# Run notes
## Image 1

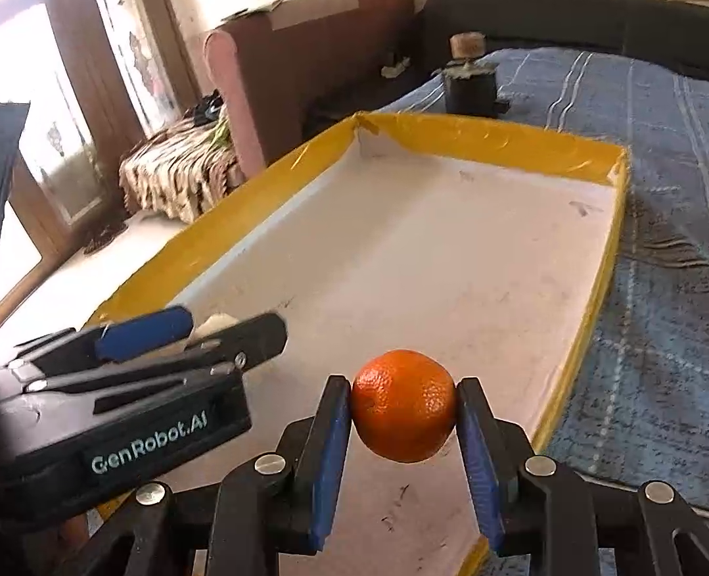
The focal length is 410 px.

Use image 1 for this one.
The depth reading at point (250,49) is 1059 millimeters.
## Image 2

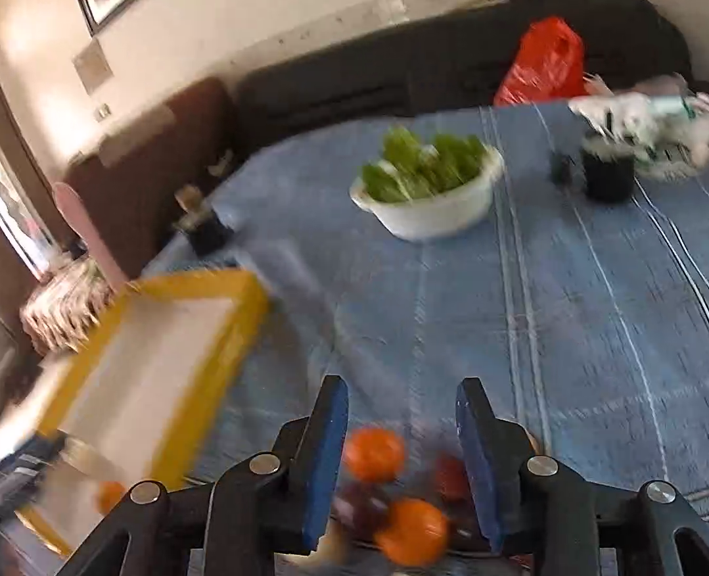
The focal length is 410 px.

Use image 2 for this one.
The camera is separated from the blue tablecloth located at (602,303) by 256 millimeters.
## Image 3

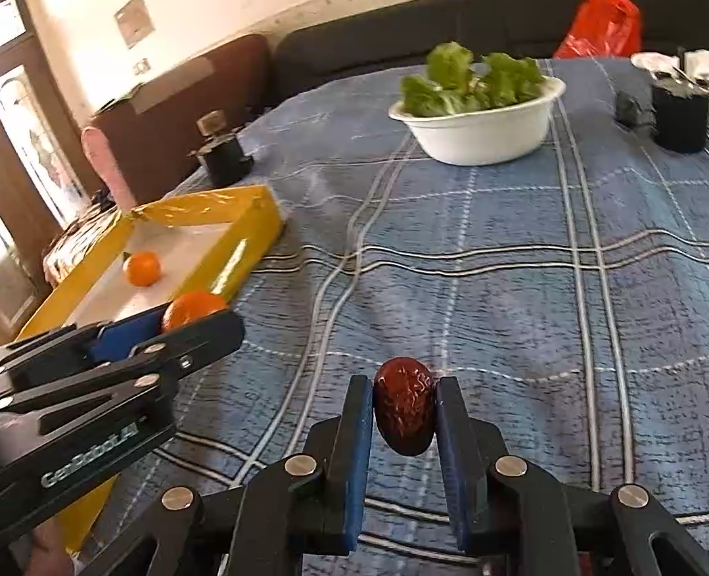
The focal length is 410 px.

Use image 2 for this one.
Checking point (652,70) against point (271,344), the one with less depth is point (271,344).
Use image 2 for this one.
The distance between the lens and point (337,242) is 441 millimeters.
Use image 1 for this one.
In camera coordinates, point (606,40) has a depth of 981 millimeters.
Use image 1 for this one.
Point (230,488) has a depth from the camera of 72 millimeters.
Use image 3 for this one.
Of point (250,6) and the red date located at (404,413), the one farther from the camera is point (250,6).
